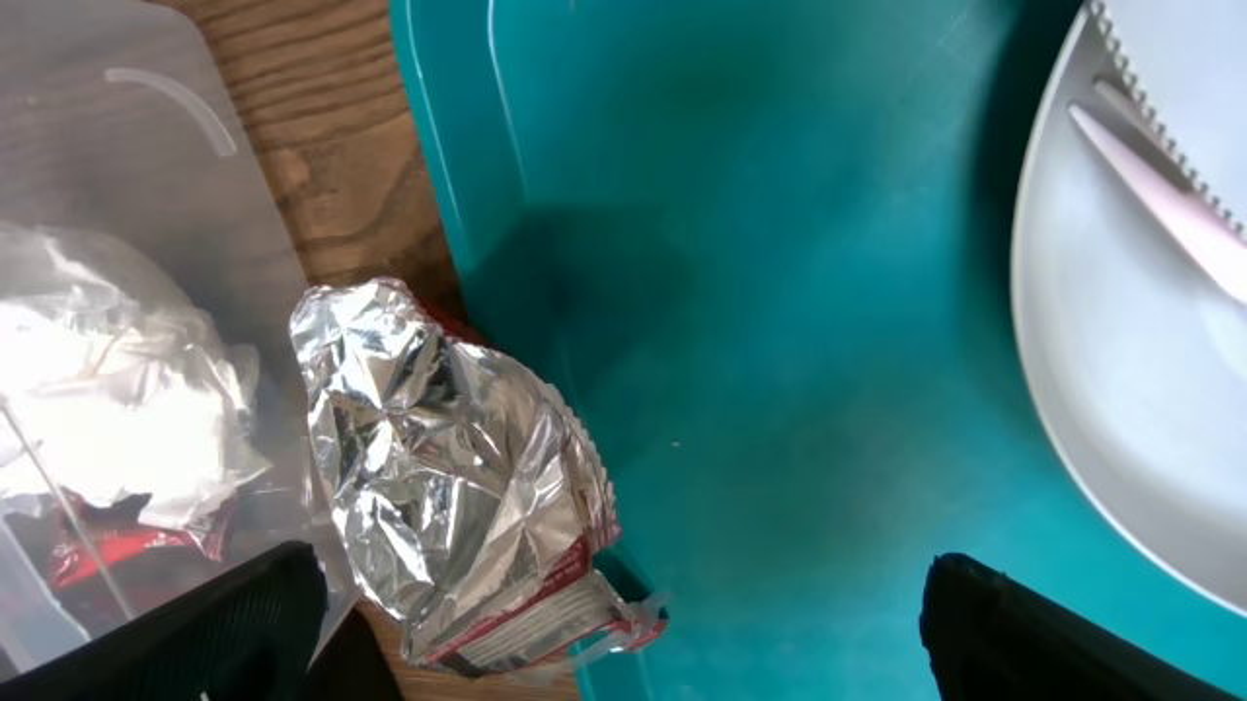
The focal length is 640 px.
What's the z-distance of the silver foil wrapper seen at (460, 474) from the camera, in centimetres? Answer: 13.0
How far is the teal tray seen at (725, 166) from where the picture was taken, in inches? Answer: 5.5
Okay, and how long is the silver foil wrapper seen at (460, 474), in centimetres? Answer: 8.0
